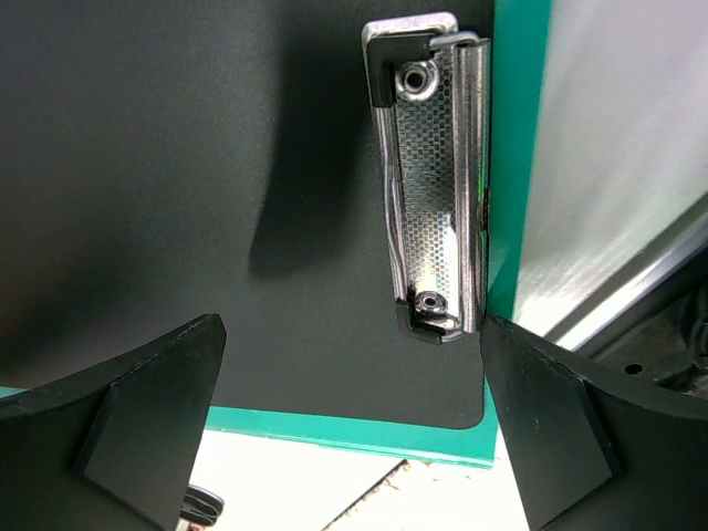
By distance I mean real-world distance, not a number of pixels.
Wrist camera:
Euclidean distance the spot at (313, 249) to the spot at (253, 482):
23.0 centimetres
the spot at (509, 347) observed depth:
12.1 centimetres
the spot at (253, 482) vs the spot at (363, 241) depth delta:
16.0 centimetres
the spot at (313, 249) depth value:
15.3 centimetres
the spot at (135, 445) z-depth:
9.1 centimetres
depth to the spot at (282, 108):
12.5 centimetres
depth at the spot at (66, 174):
15.7 centimetres
